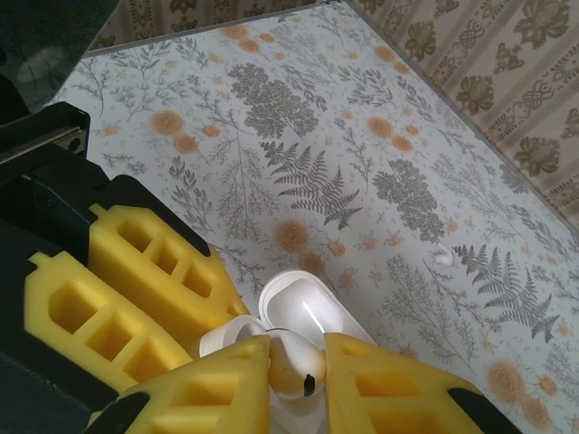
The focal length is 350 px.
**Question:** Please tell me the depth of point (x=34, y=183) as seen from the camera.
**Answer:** approx. 3.6 inches

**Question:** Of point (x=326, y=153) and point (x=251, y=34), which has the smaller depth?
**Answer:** point (x=326, y=153)

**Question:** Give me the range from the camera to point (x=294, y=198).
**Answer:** approx. 17.4 inches

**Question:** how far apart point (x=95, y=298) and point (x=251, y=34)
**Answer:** approx. 22.7 inches

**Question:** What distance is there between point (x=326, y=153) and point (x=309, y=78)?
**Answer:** approx. 5.7 inches

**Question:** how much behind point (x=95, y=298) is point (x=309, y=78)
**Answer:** approx. 18.3 inches

